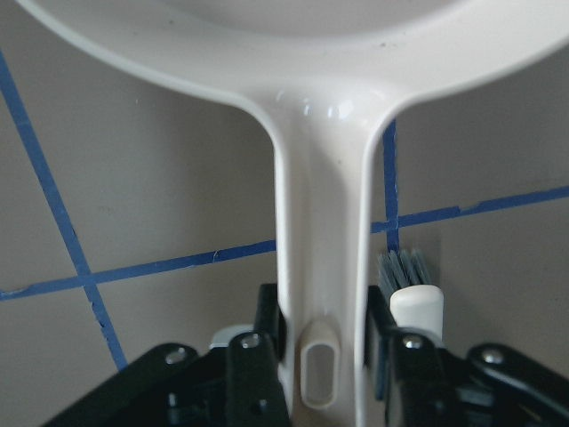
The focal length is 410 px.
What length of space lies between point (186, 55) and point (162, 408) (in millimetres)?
113

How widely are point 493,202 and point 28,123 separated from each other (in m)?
0.32

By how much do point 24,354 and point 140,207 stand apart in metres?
0.16

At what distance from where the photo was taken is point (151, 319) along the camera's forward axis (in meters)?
0.31

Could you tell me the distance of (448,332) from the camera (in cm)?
34.3

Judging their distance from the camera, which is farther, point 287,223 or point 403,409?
point 287,223

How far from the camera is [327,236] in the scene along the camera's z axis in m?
0.14

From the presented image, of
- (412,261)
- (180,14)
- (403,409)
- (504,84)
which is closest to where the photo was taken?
(403,409)

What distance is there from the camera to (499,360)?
93mm

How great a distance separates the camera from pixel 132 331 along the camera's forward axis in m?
0.32

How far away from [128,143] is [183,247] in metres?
0.08

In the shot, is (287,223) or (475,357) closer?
(475,357)

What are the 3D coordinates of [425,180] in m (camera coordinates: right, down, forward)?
(0.098, -0.023, 0.294)

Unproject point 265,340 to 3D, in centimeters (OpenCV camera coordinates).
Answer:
(-0.6, 3.2, 10.2)

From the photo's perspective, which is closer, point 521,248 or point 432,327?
point 432,327

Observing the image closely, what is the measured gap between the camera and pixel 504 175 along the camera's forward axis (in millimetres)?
299

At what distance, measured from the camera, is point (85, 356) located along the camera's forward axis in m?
0.32

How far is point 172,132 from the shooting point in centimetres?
26.5

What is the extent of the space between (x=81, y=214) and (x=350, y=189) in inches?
8.36

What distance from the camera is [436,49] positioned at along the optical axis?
147mm

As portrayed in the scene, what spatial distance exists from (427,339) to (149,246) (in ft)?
0.75

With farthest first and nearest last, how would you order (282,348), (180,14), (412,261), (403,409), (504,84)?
1. (412,261)
2. (504,84)
3. (180,14)
4. (282,348)
5. (403,409)

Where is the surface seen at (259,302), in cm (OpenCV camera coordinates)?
(-1.0, 3.0, 13.6)
